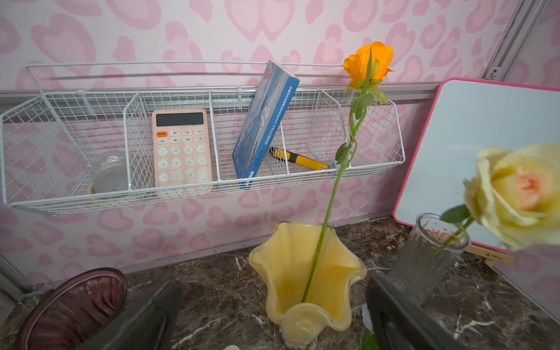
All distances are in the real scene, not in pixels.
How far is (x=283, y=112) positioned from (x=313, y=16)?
22.2 cm

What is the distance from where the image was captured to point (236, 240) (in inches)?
22.90

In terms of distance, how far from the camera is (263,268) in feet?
0.809

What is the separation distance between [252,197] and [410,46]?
1.613ft

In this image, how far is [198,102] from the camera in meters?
0.342

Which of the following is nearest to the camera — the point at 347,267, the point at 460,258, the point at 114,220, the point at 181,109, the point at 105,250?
the point at 347,267

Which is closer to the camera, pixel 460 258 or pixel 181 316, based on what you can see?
pixel 181 316

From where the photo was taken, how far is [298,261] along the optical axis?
32.8cm

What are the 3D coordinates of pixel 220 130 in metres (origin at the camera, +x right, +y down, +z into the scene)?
(-0.109, -0.085, 0.409)

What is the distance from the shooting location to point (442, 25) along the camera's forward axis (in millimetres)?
428

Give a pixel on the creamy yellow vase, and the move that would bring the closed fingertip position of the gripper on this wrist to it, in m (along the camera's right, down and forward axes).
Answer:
(306, 272), offset (0.055, 0.104, 0.235)

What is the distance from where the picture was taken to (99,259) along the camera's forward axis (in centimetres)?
49.3

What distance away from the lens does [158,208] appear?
468 mm

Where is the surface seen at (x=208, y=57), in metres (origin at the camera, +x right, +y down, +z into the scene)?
(-0.116, -0.197, 0.351)

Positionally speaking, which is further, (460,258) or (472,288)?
(460,258)

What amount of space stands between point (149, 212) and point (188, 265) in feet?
0.523

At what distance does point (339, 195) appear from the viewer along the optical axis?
605 millimetres

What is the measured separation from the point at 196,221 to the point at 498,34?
86.1 centimetres
